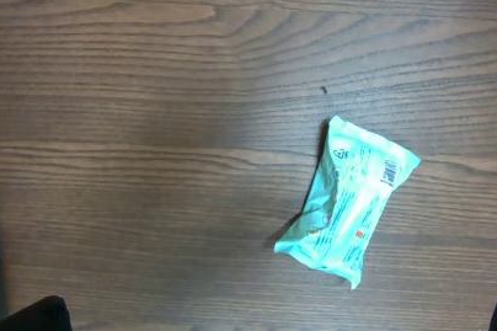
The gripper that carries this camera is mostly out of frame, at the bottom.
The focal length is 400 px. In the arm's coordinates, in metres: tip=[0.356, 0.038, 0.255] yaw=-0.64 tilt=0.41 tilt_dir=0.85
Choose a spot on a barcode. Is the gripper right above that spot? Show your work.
Barcode: at (390, 165)
Spot straight below the gripper: (262, 201)
Offset right in the image ≈ 0.105 m
Offset up in the image ≈ 0.033 m
Image right, in the arm's axes = (cos(yaw), sin(yaw)) = (cos(-0.64), sin(-0.64)) = (0.802, -0.597)
Image up, in the arm's axes = (-sin(yaw), cos(yaw)) = (0.597, 0.802)
Move = offset right × image right + offset up × image up = 0.105 × (0.802, -0.597) + 0.033 × (0.597, 0.802) = (0.104, -0.036) m
Goal = tip + move = (0.356, 0.038) + (0.104, -0.036) = (0.460, 0.002) m
Length of the move = √(0.104² + (-0.036)²) = 0.110 m
Lined up (within 0.02 m)? 0.110 ≥ 0.02, so no
